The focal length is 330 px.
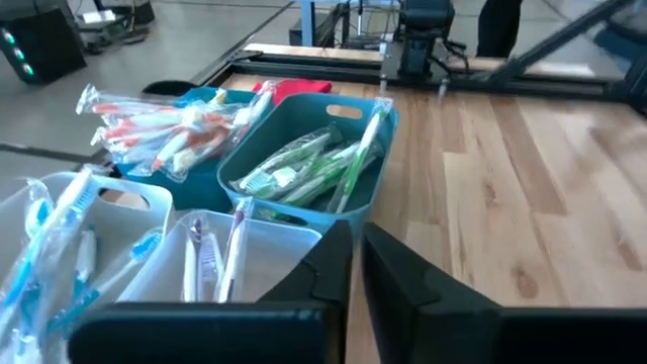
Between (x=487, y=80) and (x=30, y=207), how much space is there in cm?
66.2

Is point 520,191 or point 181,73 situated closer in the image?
point 520,191

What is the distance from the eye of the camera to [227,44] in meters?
3.379

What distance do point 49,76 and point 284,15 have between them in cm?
243.6

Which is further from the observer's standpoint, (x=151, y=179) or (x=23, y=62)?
(x=23, y=62)

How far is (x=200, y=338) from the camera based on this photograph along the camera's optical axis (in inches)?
1.38

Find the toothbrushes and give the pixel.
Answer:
[302,166]

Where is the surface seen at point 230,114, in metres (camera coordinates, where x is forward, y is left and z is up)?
(0.388, 0.112, 0.083)

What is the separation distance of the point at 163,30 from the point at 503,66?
426.1cm

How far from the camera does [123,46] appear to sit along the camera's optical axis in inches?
135.85

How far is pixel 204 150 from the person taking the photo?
369 mm

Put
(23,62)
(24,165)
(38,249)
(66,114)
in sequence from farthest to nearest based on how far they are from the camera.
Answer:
(23,62), (66,114), (24,165), (38,249)

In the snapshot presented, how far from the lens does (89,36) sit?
3287 mm

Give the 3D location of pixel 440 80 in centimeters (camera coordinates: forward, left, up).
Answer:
(60.4, -21.2, 19.3)

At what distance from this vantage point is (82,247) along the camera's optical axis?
29.9 centimetres

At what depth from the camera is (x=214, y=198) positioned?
0.345m

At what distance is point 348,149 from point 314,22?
4.718 feet

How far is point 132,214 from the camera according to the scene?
0.312 metres
